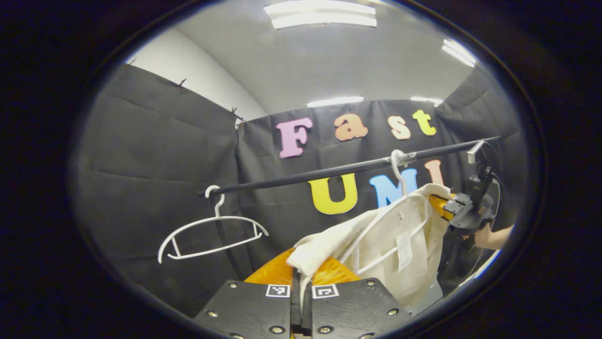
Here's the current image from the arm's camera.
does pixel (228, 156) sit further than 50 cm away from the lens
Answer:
yes
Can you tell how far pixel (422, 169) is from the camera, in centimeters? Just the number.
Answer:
80
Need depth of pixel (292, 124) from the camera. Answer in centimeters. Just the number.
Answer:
110
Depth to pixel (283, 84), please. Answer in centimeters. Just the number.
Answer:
187
